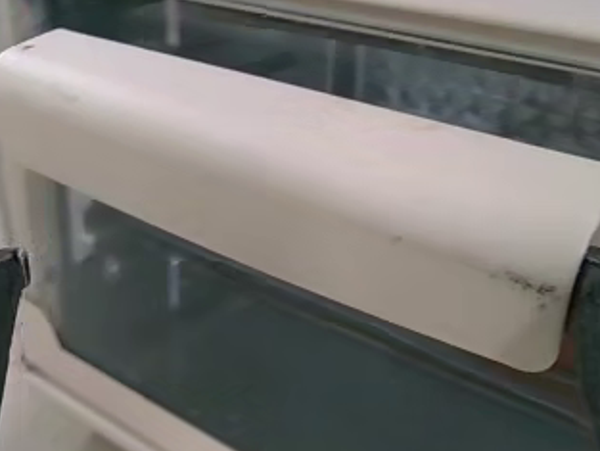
What depth would a depth sensor at the camera report for the surface at (484, 306)? Answer in a sentence.
Answer: The distance from the camera to the surface at (484, 306) is 10 centimeters.
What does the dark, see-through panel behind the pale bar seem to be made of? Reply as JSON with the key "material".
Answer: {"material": "glass or clear plastic"}
i need the depth for the handle @ (286, 192)
Answer in a sentence.
Answer: Looking through the camera, the handle @ (286, 192) is about 12 centimeters away.
Compute the depth of the surface at (591, 380) in camera coordinates. Answer in a sentence.
Answer: By my estimate, the surface at (591, 380) is 9 centimeters from the camera.
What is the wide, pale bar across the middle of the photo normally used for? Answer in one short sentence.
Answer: It looks like a handle, which is used for pulling something open or shut.
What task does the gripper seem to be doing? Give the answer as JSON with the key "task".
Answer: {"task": "reaching for or gripping a handle, likely to open or close a door"}
